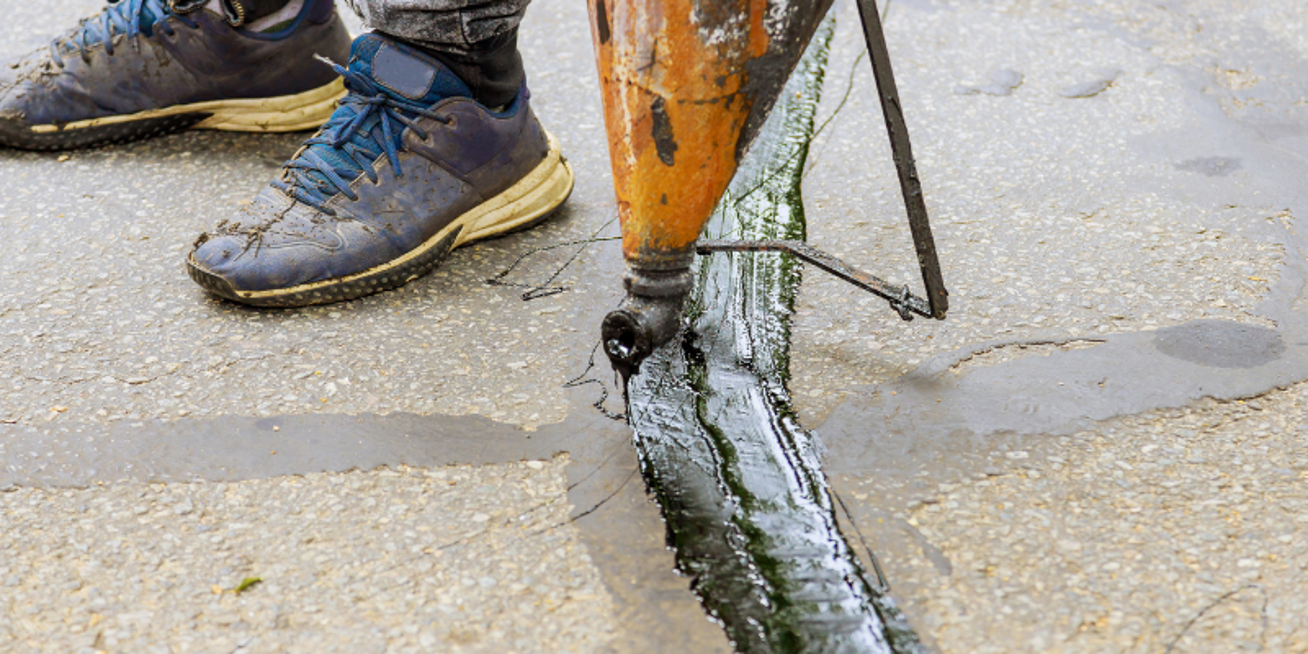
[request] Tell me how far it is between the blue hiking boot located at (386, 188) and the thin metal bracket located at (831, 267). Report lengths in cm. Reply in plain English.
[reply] Roughly 31.9 centimetres in a straight line.
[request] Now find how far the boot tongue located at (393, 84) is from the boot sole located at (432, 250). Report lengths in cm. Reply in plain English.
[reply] That's roughly 11.9 centimetres.
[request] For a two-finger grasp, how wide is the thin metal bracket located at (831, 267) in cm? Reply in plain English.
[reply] I'd put it at 1.0 centimetres.
